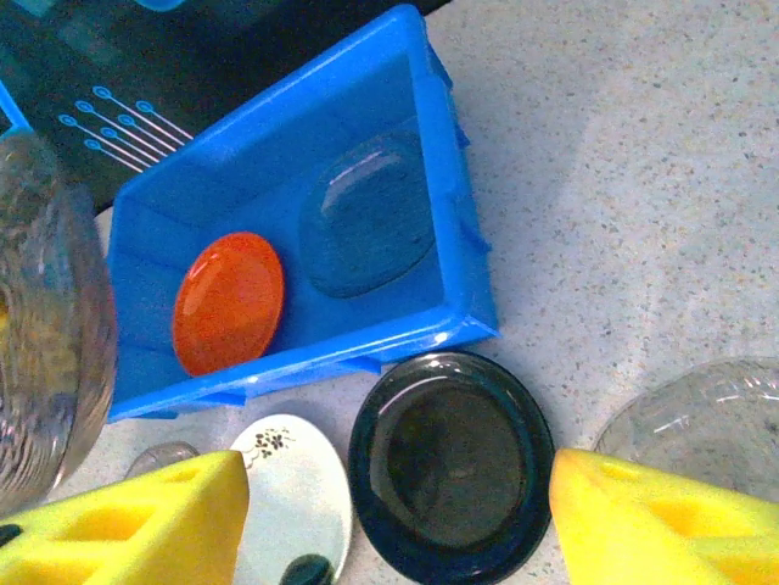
Q1. Are the jaws nearer the black plate at (453, 450) or the orange plate at (231, 293)?
A1. the black plate

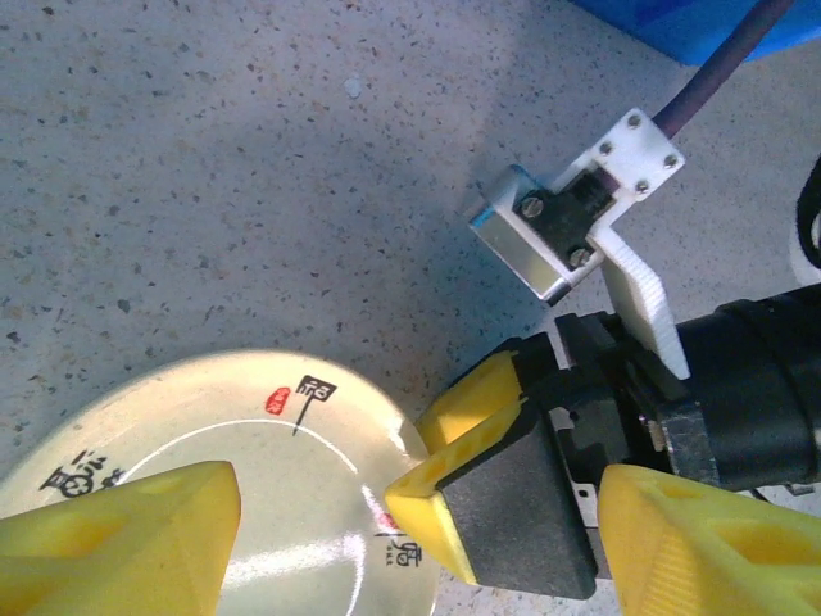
Q2. Are the jaws nearer the blue plastic bin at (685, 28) or the white plate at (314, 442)?
A2. the white plate

